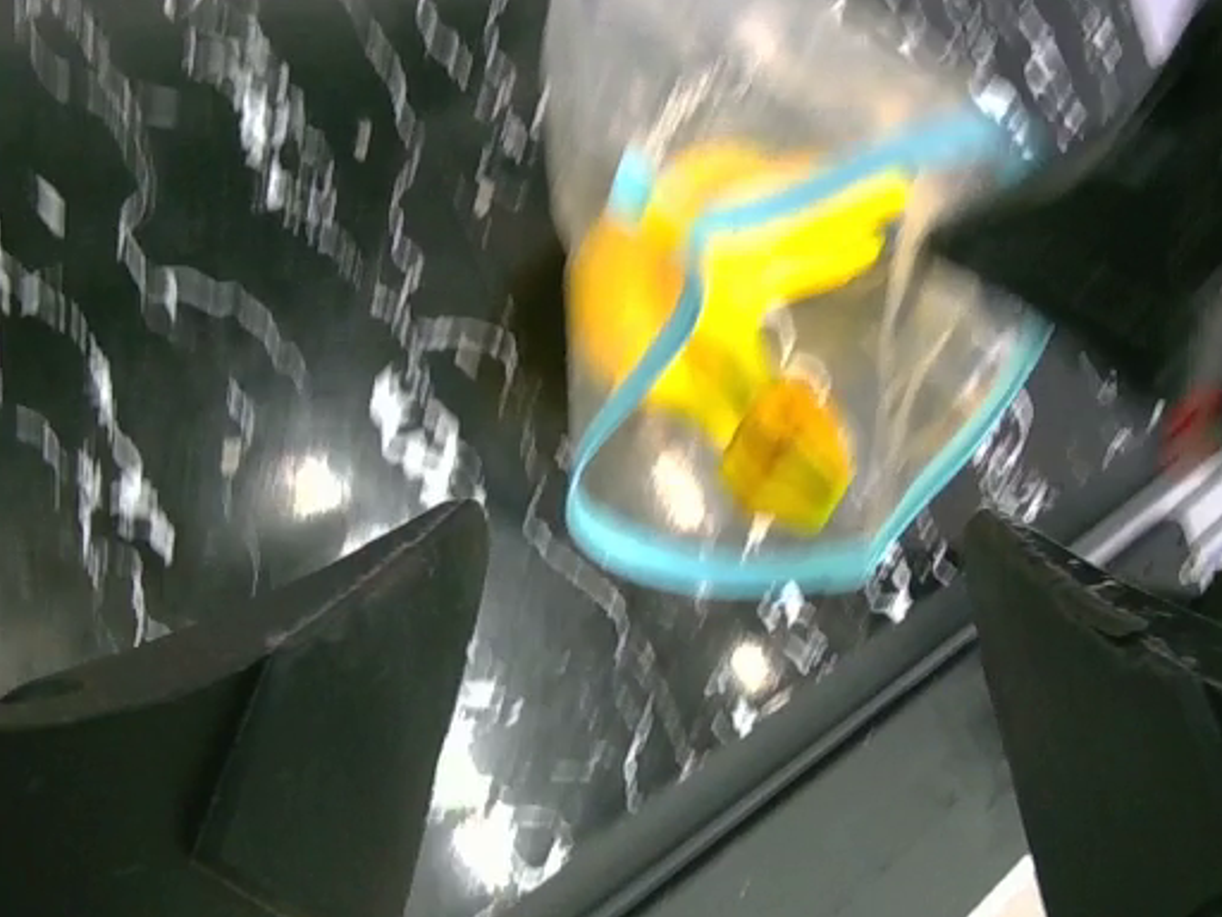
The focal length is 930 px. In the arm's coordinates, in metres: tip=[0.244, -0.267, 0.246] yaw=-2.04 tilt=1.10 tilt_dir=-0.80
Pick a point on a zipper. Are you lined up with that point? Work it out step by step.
Zipper: pixel (683, 564)
Spot straight below the gripper: (382, 538)
Offset right in the picture ≈ 0.089 m
Offset up in the picture ≈ -0.008 m
Picture right, in the arm's axes = (cos(yaw), sin(yaw)) = (cos(-2.04), sin(-2.04)) = (-0.452, -0.892)
Picture up, in the arm's axes = (-sin(yaw), cos(yaw)) = (0.892, -0.452)
Move = offset right · picture right + offset up · picture up = 0.089 · (-0.452, -0.892) + (-0.008) · (0.892, -0.452) = (-0.047, -0.076) m
Goal = tip + move = (0.244, -0.267) + (-0.047, -0.076) = (0.197, -0.343) m
Distance to move = √((-0.047)² + (-0.076)²) = 0.089 m
Lined up (within 0.02 m)? 0.089 ≥ 0.02, so no
